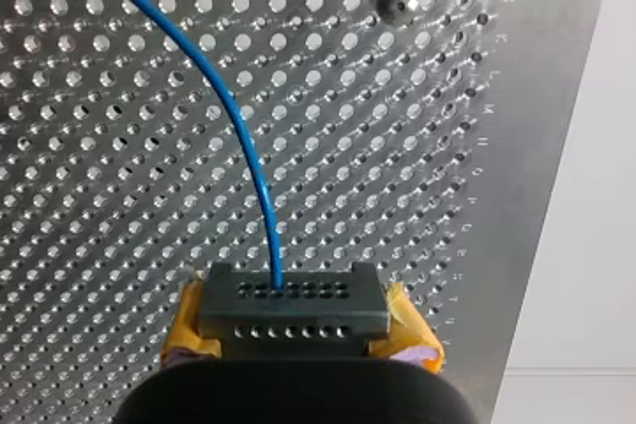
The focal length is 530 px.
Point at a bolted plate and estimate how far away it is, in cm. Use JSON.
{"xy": [82, 198], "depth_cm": 35.4}
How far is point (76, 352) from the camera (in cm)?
42.4
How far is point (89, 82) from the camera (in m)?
0.315
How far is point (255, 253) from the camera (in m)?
0.373
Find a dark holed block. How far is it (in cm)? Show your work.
Pixel: (318, 318)
Edge pixels: (200, 310), (386, 310)
Span in the image = 386 − 200 = 186 px
Real span ≈ 4.0 cm
Depth = focal length × real span ÷ span in the image = 530 × 4.0 ÷ 186 = 11.4 cm
